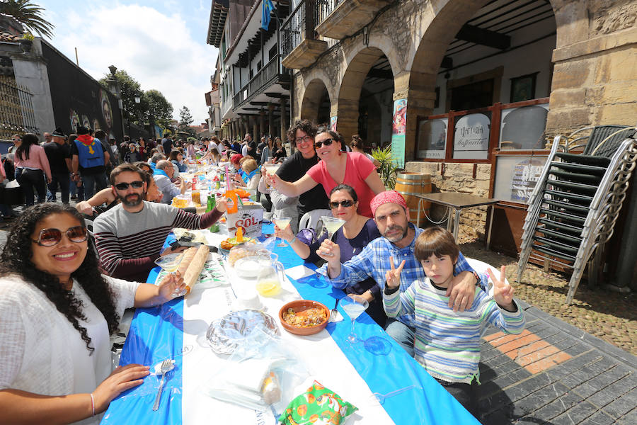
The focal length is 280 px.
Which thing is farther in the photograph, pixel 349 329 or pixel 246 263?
pixel 246 263

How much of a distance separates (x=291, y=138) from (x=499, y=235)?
13.9 feet

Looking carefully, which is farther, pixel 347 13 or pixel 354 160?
pixel 347 13

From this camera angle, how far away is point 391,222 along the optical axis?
1.90 meters

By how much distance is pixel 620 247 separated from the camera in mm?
3576

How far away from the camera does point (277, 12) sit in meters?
13.0

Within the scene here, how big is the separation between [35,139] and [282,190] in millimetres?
7499

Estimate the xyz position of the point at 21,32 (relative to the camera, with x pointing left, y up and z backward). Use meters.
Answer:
(19.98, 12.12, -18.86)

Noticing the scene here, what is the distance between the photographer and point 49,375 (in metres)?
1.15

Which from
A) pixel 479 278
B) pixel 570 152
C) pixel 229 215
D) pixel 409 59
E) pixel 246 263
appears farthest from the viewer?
pixel 409 59

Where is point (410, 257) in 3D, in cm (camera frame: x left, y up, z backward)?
(-63, -31, -193)

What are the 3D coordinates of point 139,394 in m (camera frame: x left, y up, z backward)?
(0.72, -0.72, -1.12)

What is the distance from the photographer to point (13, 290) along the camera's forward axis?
1.12 metres

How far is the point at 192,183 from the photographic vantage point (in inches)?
235

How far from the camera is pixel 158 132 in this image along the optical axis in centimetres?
4359

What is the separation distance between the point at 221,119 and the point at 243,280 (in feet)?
141

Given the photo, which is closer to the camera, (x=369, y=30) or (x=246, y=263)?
(x=246, y=263)

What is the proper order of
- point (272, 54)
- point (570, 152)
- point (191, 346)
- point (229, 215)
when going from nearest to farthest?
1. point (191, 346)
2. point (229, 215)
3. point (570, 152)
4. point (272, 54)

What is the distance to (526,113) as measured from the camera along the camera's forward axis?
481 cm

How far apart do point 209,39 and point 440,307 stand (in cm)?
4370

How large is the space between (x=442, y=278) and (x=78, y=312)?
6.22ft

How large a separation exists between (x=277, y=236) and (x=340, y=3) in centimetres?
771

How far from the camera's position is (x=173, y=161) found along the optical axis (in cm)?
879
